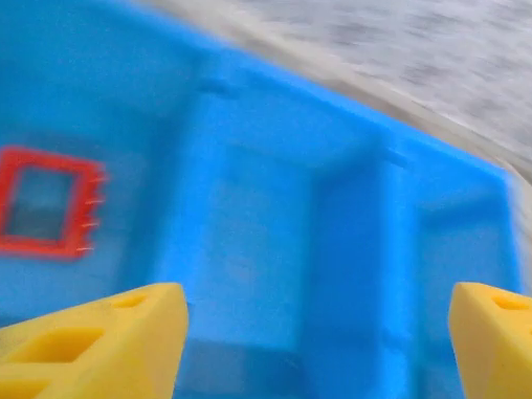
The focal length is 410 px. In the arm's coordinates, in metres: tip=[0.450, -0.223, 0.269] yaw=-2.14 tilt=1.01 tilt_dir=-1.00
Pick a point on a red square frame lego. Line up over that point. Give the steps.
Red square frame lego: at (12, 160)
Going straight down, the gripper lands at: (119, 329)
Error right in the picture ~ -0.087 m
Error up in the picture ~ 0.095 m
Picture right, in the arm's axes = (cos(yaw), sin(yaw)) = (cos(-2.14), sin(-2.14)) = (-0.539, -0.842)
Picture up, in the arm's axes = (-sin(yaw), cos(yaw)) = (0.842, -0.539)
Move = error right * picture right + error up * picture up = -0.087 * (-0.539, -0.842) + 0.095 * (0.842, -0.539) = (0.127, 0.022) m
Goal = tip + move = (0.450, -0.223) + (0.127, 0.022) = (0.577, -0.201) m
Length of the move = sqrt(0.127**2 + 0.022**2) = 0.129 m
Lined up to begin with (within 0.02 m)? 0.129 >= 0.02, so no
